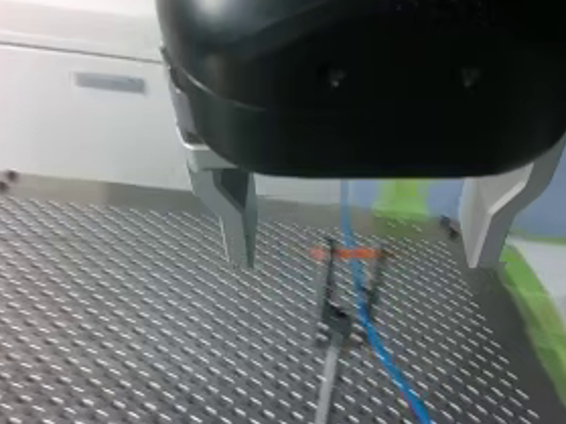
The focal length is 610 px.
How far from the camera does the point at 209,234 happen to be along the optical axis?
64.1 cm

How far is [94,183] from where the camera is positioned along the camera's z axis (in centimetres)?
71.4

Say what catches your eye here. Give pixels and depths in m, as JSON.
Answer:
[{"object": "thin grey post", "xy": [329, 358], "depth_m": 0.339}]

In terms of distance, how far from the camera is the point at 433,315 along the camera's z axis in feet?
1.83

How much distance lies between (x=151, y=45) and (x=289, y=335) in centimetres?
74.9

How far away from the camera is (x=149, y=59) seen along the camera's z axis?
1.11m

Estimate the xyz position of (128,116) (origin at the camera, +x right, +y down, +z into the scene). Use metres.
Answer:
(-0.279, -0.172, 1.142)

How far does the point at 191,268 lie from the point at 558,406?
335 millimetres

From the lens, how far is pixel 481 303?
0.59 metres

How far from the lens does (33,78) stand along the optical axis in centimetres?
110.8

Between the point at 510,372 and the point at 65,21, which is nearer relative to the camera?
the point at 510,372

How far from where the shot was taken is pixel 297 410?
0.43m

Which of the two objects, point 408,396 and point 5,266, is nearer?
point 408,396

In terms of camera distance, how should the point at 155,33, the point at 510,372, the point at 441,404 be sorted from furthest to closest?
1. the point at 155,33
2. the point at 510,372
3. the point at 441,404

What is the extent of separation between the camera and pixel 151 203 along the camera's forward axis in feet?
2.25

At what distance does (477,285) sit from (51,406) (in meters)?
0.41

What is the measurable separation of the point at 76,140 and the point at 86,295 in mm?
693

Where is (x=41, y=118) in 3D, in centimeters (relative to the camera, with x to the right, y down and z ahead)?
(-43.0, -16.6, 113.4)
